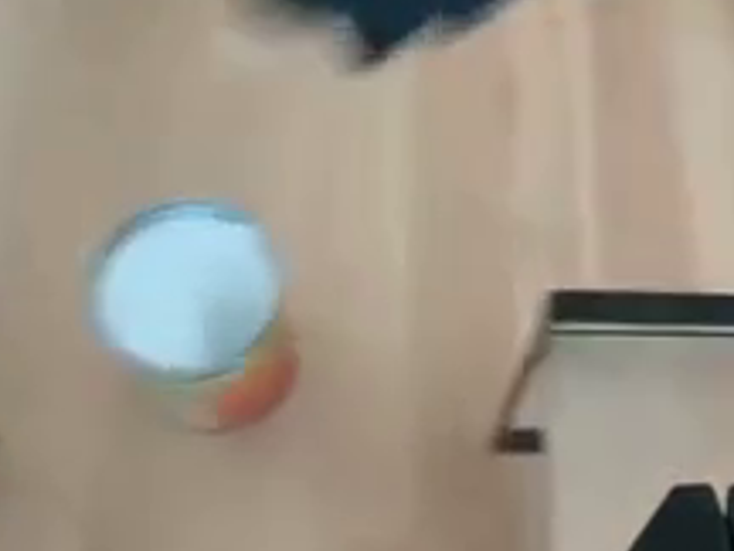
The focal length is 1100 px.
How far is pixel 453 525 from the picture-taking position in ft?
1.624

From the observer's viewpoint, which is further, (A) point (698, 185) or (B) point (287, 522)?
(A) point (698, 185)

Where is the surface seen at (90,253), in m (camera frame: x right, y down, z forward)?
(-0.123, -0.009, 0.546)

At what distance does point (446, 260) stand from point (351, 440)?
10.0cm

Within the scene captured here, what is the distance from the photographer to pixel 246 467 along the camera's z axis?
0.506 metres

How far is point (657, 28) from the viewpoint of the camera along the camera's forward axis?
594 mm

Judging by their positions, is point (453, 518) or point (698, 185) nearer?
point (453, 518)

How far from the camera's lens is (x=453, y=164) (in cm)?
56.3

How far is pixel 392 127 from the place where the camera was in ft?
1.873

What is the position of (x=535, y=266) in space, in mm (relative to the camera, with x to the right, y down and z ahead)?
(83, -4, 542)

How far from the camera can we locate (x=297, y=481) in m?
0.504

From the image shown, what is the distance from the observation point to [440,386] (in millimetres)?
520

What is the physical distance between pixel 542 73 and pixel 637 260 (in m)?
0.114

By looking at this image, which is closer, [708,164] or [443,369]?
[443,369]

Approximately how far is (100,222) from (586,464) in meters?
0.286

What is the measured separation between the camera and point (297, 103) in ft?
1.890

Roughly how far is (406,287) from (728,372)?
0.202 m

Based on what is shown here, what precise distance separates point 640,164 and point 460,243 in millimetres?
105

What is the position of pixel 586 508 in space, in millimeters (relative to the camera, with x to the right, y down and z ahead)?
(71, 76, 352)

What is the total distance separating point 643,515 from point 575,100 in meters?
0.284

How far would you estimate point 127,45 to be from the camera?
0.588m
